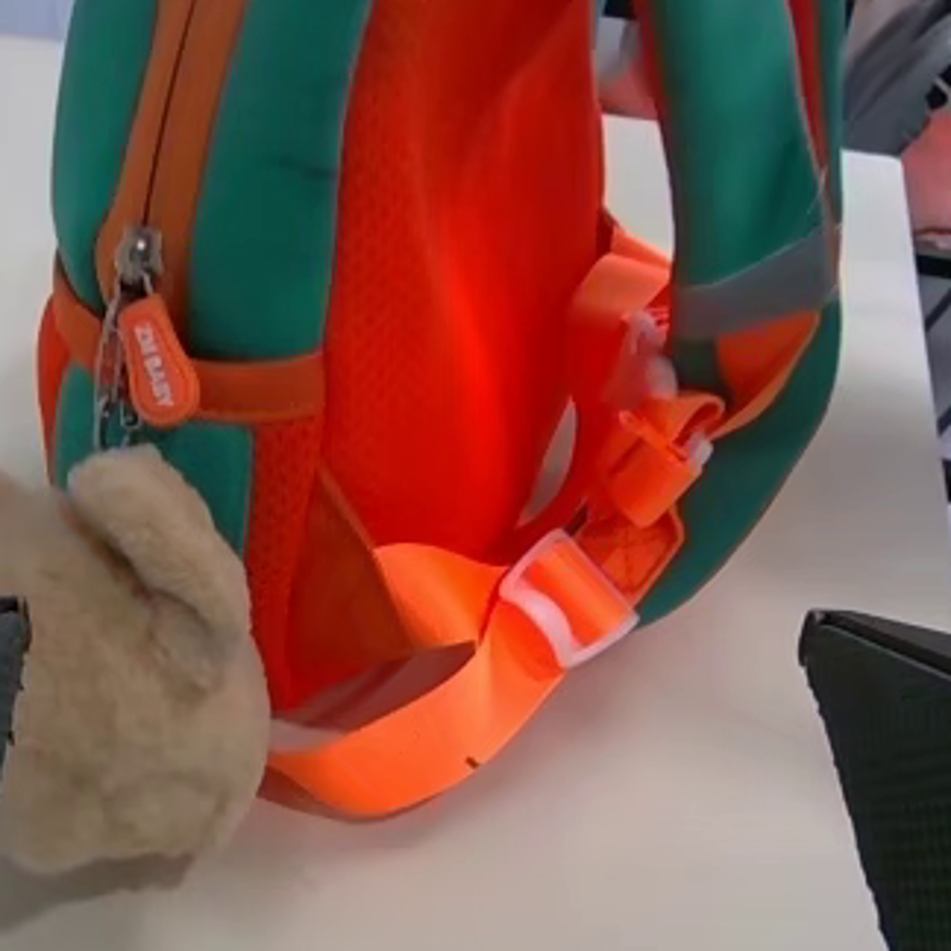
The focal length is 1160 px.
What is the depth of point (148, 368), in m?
0.187
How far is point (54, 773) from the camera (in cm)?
18.0
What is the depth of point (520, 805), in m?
0.251
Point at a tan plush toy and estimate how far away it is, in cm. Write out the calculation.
Location: (139, 729)
Endpoints: (43, 490), (116, 858)
Size in the image = sqrt((116 - 43)^2 + (858 - 490)^2) = 375 px
True size ≈ 6.3 cm
Distance = focal length * true size / size in the image = 1160 * 6.3 / 375 = 19.5 cm
